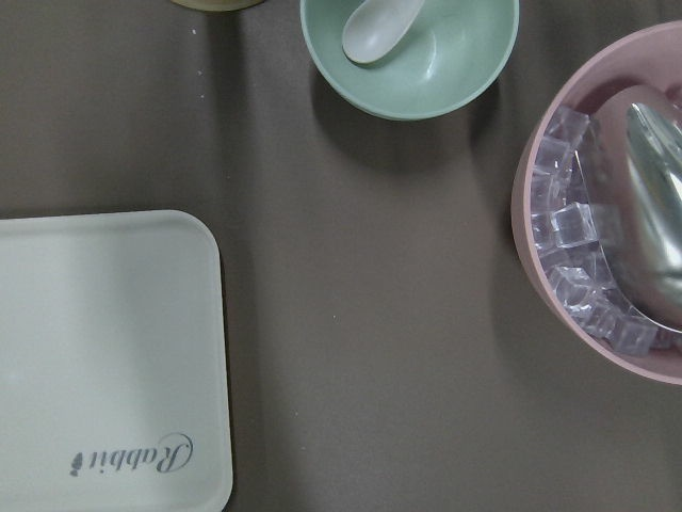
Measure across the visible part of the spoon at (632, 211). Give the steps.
Actual size ≈ 13.1 cm
Opposite edges: (632, 86), (632, 303)
Size in pixels = 303 - 86 = 217 px
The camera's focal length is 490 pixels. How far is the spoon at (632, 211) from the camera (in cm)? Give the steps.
Distance from the camera = focal length · actual size / size in pixels = 490 · 13.1 / 217 = 29.6 cm
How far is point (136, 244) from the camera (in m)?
0.353
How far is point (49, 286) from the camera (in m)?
0.351
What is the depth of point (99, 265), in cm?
35.2
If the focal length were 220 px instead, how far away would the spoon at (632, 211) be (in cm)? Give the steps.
Distance from the camera = focal length · actual size / size in pixels = 220 · 13.1 / 217 = 13.3 cm
